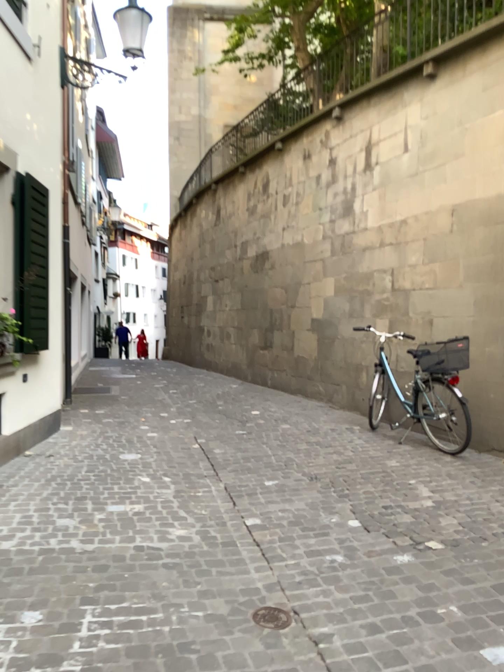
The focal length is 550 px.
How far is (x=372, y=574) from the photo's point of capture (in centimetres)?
273

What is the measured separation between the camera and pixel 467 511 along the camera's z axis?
3.54 m

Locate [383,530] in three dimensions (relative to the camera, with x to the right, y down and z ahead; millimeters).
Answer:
(785, 1195, 3271)

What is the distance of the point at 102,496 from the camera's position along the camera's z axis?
3732 millimetres

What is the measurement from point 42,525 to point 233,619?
1.42 meters

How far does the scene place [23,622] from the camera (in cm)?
221

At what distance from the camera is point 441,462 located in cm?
462

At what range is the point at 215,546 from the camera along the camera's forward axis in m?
3.07

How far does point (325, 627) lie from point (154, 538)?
1.18 metres

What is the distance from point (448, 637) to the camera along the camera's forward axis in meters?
2.21

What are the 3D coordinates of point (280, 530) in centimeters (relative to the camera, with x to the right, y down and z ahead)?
(18, 121, 331)

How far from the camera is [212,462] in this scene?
187 inches

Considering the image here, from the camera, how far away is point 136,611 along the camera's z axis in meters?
2.33

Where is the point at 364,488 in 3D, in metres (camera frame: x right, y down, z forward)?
(0.83, 1.17, 4.03)
